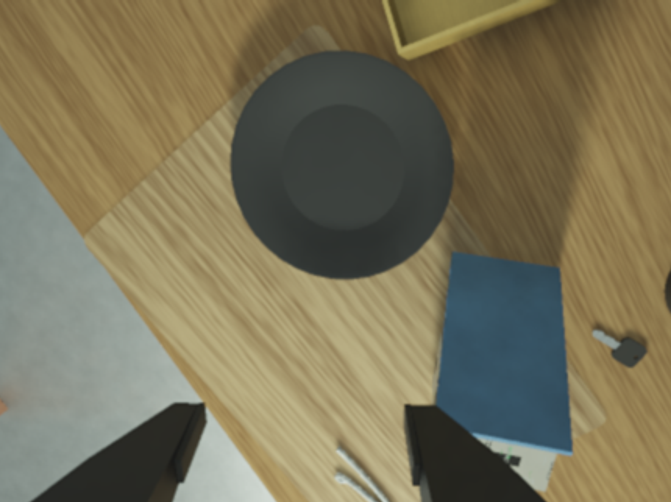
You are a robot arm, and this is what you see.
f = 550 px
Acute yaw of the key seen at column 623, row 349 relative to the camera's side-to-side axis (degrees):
30
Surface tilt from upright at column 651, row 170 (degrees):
90
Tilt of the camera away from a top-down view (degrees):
20
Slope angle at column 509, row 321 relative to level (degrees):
61
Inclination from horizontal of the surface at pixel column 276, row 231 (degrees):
27
